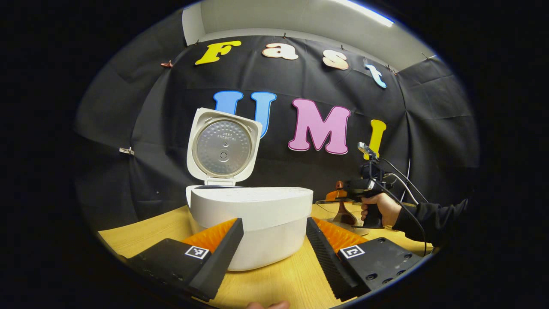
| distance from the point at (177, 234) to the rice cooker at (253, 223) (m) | 0.29 |
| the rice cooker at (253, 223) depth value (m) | 0.15 |
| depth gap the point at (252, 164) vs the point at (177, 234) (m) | 0.24 |
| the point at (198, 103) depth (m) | 0.59 |
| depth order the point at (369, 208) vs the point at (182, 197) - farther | point at (182, 197) |
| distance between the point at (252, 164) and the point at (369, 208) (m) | 0.40 |
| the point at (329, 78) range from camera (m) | 0.64 |
